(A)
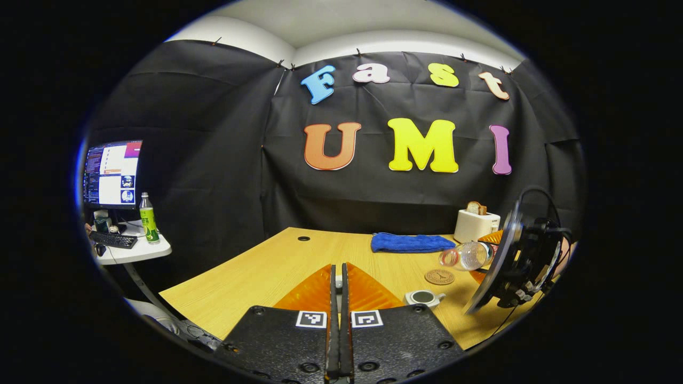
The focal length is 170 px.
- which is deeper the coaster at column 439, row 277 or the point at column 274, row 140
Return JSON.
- {"result": "point at column 274, row 140"}
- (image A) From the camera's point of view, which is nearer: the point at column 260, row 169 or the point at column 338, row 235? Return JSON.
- {"result": "point at column 338, row 235"}
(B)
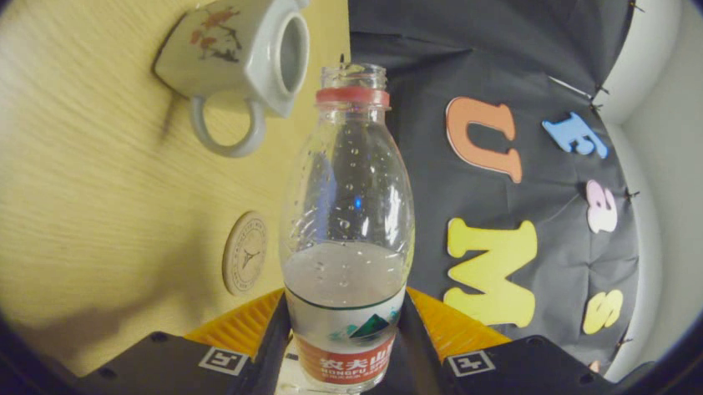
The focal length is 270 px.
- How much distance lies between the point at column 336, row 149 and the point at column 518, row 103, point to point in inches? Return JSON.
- {"result_in": 43}
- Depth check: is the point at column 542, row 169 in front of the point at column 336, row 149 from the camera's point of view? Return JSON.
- {"result": false}
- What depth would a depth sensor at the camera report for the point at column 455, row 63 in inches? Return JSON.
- {"result_in": 35}
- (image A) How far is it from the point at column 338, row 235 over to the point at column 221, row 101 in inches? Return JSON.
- {"result_in": 36}
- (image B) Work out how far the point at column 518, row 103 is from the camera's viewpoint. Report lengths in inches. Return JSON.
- {"result_in": 34}
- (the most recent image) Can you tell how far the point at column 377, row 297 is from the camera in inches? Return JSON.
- {"result_in": 4}
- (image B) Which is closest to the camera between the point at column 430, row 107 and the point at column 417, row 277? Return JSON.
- {"result": "point at column 417, row 277"}
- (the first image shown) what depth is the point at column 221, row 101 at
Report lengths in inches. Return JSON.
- {"result_in": 21}
